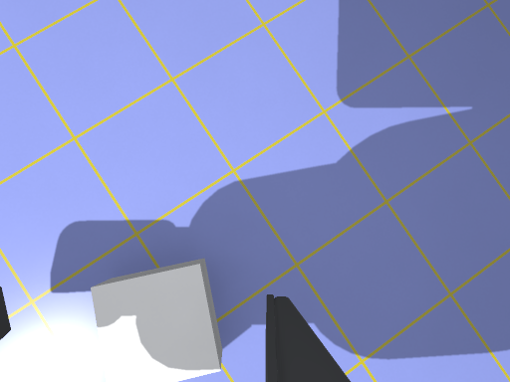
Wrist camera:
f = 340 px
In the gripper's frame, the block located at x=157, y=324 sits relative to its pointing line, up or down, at 0.2 inches down.
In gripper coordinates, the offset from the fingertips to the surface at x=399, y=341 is 2.8 inches to the right, 0.9 inches down and 0.7 inches forward.
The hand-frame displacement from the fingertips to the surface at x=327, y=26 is 2.0 inches to the right, 2.8 inches up and 2.1 inches forward.
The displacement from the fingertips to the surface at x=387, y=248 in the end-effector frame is 2.7 inches to the right, 0.2 inches up and 1.1 inches forward.
